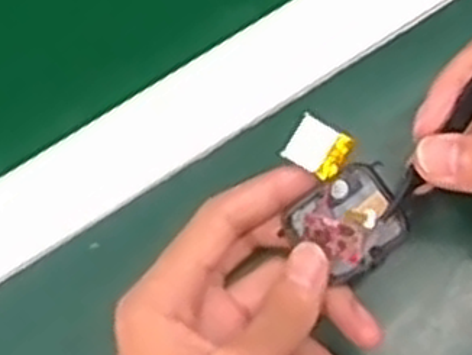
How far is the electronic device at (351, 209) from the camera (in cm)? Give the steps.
Endpoints: (285, 146), (380, 263)
Real span ≈ 5.8 cm
Apparent span = √((380 - 285)² + (263 - 146)²) = 151 px
Focal length ≈ 990 px
Depth = focal length · real span / apparent span = 990 · 5.8 / 151 = 38.0 cm
